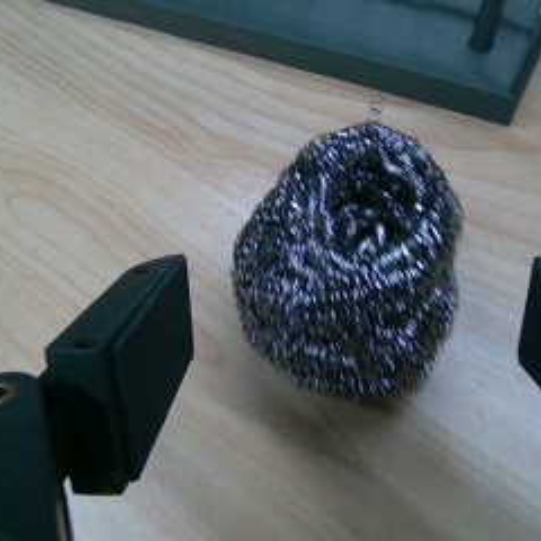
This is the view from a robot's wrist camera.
**Question:** Give the pixel coordinates of the scourer. Answer "skip" if you can't see it.
**Answer:** (350, 264)

